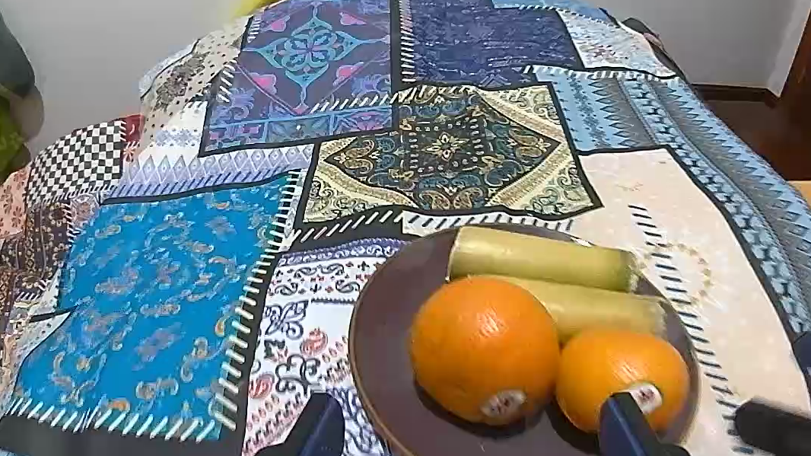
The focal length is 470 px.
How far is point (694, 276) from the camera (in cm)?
30.2
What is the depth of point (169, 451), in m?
0.193
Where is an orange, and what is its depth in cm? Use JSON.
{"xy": [482, 340], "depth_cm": 18.7}
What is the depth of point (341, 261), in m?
0.286
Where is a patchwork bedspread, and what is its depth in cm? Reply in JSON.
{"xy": [157, 292], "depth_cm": 26.9}
